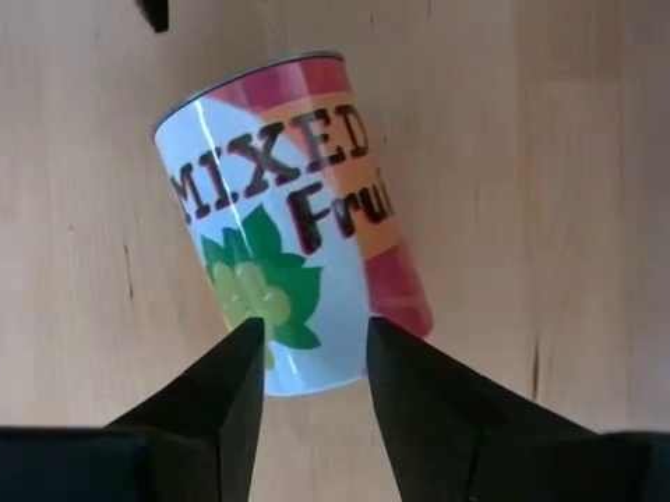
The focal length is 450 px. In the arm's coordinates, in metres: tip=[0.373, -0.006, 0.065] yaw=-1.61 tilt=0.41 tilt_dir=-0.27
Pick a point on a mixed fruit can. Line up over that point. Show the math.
Mixed fruit can: at (289, 236)
Spot straight below the gripper: (280, 313)
Error right in the picture: about -0.005 m
Error up in the picture: about 0.024 m
Picture right, in the arm's axes = (cos(yaw), sin(yaw)) = (cos(-1.61), sin(-1.61)) = (-0.039, -0.999)
Picture up, in the arm's axes = (-sin(yaw), cos(yaw)) = (0.999, -0.039)
Move = error right * picture right + error up * picture up = -0.005 * (-0.039, -0.999) + 0.024 * (0.999, -0.039) = (0.024, 0.004) m
Target = tip + move = (0.373, -0.006) + (0.024, 0.004) = (0.397, -0.002) m
Length of the move = sqrt(0.024^2 + 0.004^2) = 0.024 m
Lined up before the move (within 0.02 m)? 0.024 >= 0.02, so no
